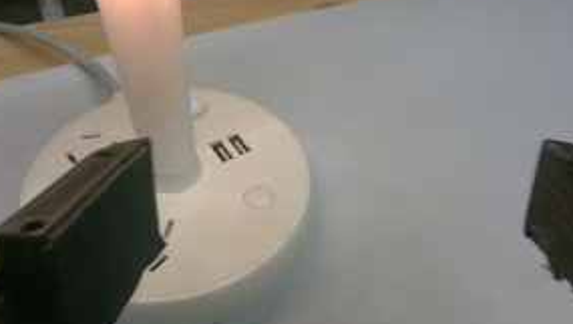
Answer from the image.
### The surface at (127, 190) or the lit stem @ (137, 35): which one is nearer the camera?
the surface at (127, 190)

### How far is the surface at (43, 266) from where the picture was taken?
0.062m

### Depth estimate for the surface at (551, 250), please.
0.085m

